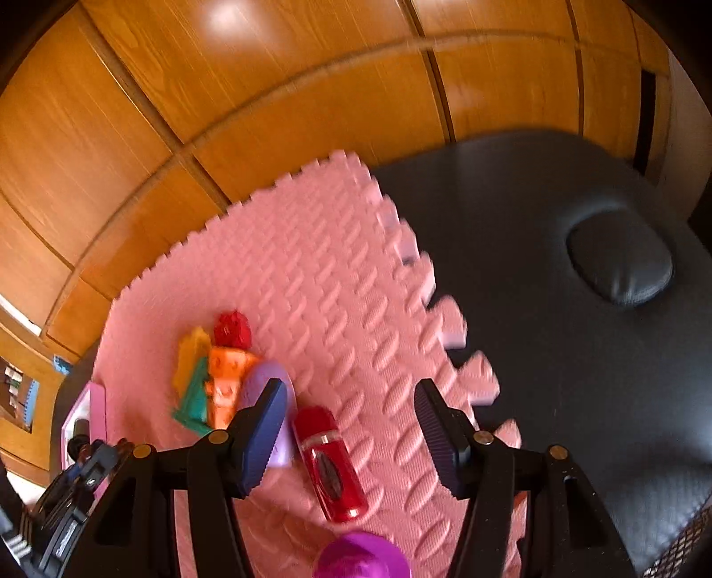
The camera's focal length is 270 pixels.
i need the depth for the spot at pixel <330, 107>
The depth is 30.4 cm.
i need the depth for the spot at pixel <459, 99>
The depth is 30.9 cm.
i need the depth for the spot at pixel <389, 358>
The depth is 17.5 cm.
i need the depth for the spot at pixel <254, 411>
The depth is 9.0 cm.
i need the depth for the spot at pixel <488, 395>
The depth is 14.0 cm.
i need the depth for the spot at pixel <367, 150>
The depth is 37.0 cm.
